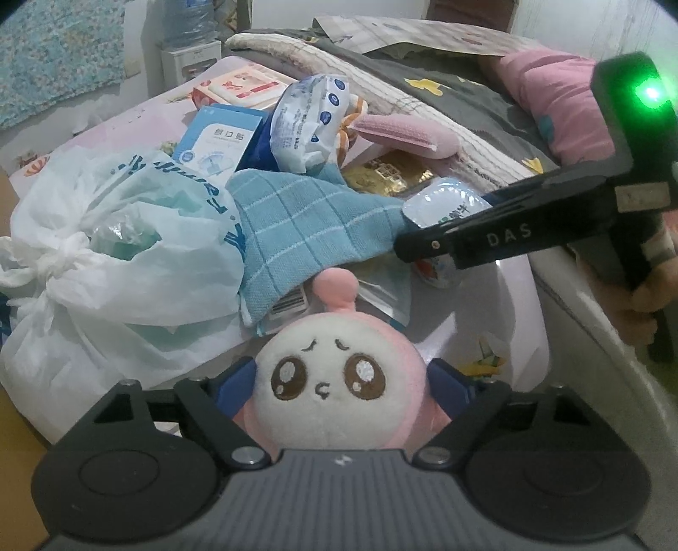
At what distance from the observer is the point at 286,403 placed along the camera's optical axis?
0.119 metres

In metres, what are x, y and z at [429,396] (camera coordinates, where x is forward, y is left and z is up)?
(0.123, -0.036, -0.044)

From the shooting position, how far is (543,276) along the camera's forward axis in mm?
284

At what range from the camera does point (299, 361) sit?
127mm

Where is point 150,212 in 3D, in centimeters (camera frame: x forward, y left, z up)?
(14.9, 10.7, 4.3)

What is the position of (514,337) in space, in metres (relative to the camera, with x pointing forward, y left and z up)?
(0.237, -0.145, -0.040)

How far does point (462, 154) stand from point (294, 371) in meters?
0.317

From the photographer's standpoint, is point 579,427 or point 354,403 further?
point 354,403

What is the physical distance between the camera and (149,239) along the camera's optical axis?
0.144 m

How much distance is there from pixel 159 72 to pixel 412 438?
1953mm

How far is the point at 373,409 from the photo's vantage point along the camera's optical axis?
114 mm

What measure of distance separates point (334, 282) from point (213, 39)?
1.709 m

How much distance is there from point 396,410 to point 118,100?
1.935 m

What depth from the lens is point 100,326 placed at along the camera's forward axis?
12.7cm

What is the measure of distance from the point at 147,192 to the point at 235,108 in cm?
19.4

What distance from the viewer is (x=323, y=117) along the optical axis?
251 mm

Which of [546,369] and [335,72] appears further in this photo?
[335,72]

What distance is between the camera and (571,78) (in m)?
0.318

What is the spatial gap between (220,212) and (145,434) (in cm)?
16.5

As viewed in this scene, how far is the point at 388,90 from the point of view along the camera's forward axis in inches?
14.53

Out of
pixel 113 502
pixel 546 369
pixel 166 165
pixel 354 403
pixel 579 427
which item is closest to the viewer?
pixel 113 502

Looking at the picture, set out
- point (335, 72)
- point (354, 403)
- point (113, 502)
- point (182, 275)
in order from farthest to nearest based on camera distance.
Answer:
point (335, 72) > point (182, 275) > point (354, 403) > point (113, 502)

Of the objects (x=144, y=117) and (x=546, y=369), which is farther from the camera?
(x=144, y=117)
